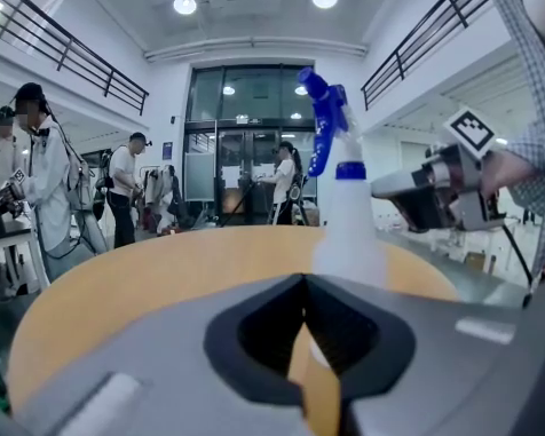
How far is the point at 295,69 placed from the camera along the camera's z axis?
10.280 ft

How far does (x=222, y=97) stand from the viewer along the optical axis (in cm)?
338.6

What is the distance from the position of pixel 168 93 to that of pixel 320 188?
4.052 meters

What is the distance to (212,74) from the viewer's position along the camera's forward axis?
326.5cm

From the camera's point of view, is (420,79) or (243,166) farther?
(243,166)

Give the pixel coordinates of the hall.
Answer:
[39, 174]

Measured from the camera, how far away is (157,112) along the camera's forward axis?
3.116 metres

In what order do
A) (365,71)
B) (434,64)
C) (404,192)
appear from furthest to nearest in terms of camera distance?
(365,71) > (434,64) > (404,192)

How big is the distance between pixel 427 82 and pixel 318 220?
3.006 metres

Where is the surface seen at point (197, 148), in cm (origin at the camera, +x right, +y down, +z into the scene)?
(-180.5, -159.5, 373.7)

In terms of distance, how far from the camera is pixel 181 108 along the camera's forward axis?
3.123 metres

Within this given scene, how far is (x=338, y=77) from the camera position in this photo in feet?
9.253

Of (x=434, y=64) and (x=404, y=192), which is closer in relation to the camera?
(x=404, y=192)

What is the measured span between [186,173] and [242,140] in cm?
152.0

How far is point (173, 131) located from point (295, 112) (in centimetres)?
275.9

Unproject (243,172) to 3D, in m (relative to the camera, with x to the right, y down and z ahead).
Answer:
(-0.664, -1.009, 3.746)

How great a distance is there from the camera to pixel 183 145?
3.595m

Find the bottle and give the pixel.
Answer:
(349, 224)

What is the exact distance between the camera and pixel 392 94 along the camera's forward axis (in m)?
2.066
